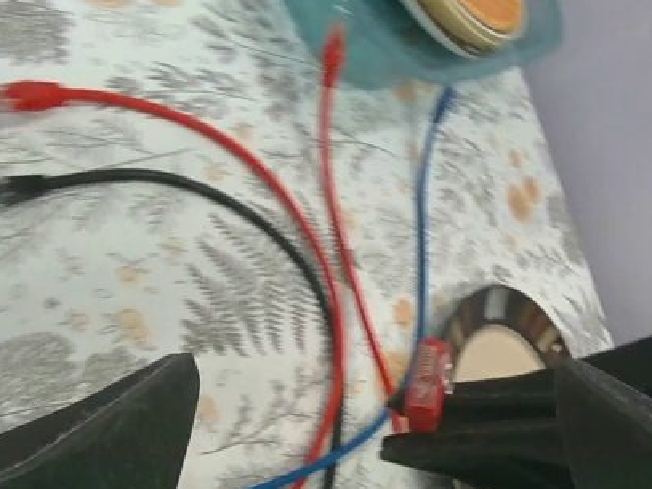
Question: what's the forward distance to the floral cloth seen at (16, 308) from the fingertips along the gripper's pointing direction
Answer: 9.4 centimeters

Question: quick check: the floral cloth left or right of the tool tip
Answer: left

